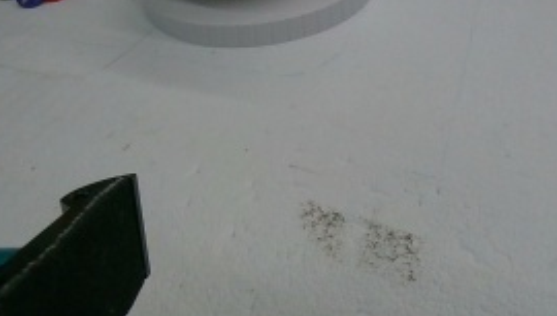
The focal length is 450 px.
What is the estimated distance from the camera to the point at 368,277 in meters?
0.162

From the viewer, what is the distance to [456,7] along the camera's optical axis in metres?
0.292

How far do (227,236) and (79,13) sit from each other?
0.789ft

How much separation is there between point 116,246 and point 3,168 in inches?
7.04

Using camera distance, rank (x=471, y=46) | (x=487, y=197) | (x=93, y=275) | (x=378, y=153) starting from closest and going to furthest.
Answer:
(x=93, y=275)
(x=487, y=197)
(x=378, y=153)
(x=471, y=46)

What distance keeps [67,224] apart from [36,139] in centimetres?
19.4

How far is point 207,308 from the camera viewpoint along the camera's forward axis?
0.527 ft

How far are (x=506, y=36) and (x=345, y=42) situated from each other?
3.81 inches

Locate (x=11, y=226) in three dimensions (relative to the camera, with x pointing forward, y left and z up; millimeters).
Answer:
(199, 114, -29)

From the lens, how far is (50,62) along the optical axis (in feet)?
0.957

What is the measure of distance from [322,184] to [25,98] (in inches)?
7.23

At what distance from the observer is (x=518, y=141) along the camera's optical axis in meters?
0.201

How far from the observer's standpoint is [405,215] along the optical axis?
179 mm

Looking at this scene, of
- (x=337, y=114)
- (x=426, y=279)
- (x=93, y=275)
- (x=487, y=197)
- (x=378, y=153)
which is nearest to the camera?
(x=93, y=275)

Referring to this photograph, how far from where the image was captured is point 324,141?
0.705 feet

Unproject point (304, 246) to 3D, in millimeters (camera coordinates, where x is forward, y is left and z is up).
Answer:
(174, -10, -35)

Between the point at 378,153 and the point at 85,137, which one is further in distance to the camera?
the point at 85,137

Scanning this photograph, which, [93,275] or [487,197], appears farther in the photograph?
[487,197]

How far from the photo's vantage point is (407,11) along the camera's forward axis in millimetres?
294

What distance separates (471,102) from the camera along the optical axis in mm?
224

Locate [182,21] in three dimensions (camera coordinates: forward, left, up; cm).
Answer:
(28.7, 5.9, 8.5)

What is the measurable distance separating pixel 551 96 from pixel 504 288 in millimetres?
120

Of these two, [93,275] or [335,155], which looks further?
[335,155]
